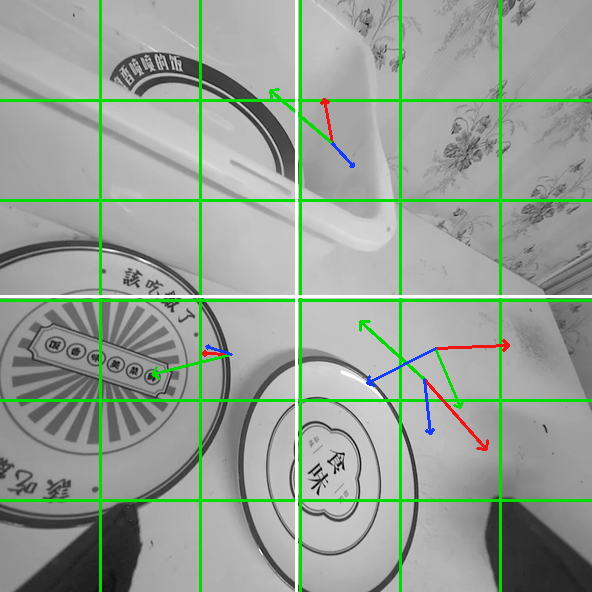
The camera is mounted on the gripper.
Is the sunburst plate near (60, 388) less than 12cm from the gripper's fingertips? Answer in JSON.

{"result": false}

